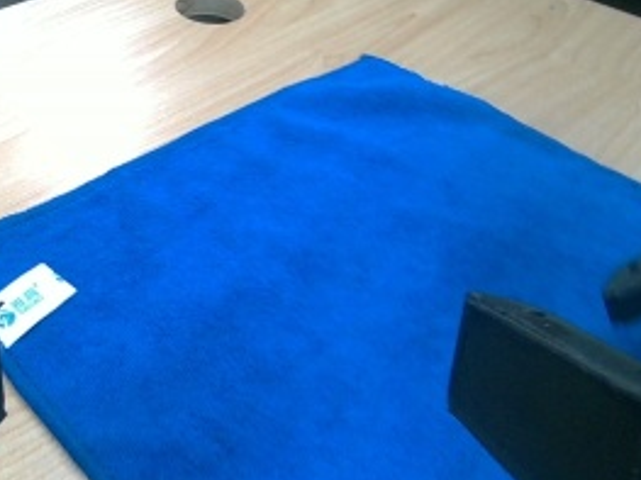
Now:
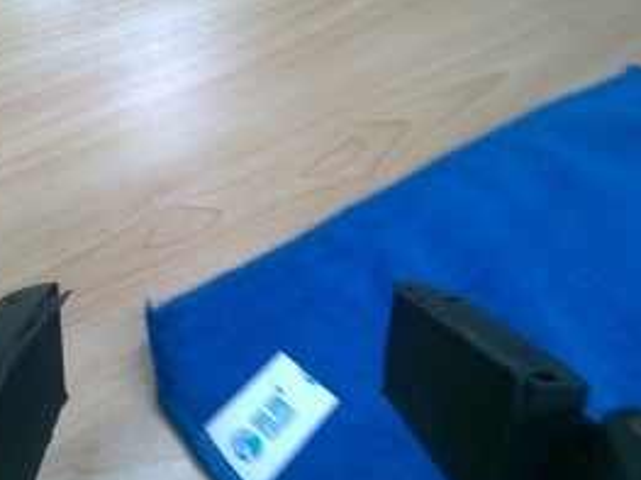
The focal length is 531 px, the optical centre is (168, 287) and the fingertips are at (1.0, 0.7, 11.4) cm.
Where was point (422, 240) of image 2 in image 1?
[171, 190]
